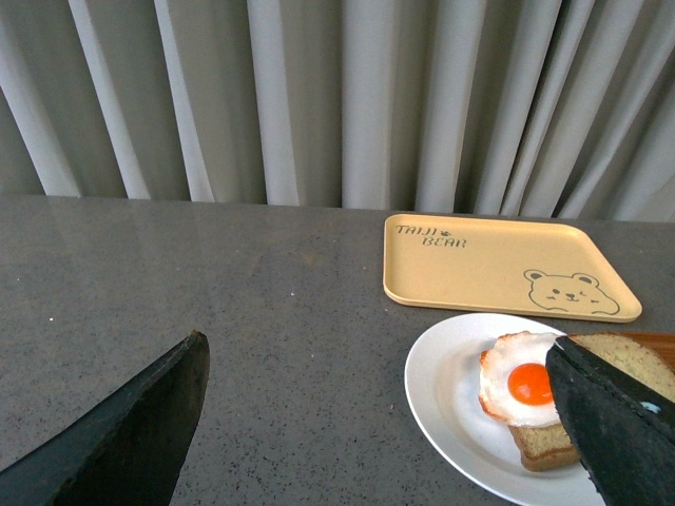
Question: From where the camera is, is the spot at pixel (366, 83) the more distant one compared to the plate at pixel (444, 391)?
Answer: yep

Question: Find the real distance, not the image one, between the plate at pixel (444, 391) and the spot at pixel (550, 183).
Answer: 45.0 cm

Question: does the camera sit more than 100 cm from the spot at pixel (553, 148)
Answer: nope

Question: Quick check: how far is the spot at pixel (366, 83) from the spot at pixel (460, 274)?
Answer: 29.9 cm

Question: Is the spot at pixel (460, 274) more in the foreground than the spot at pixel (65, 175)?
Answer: yep

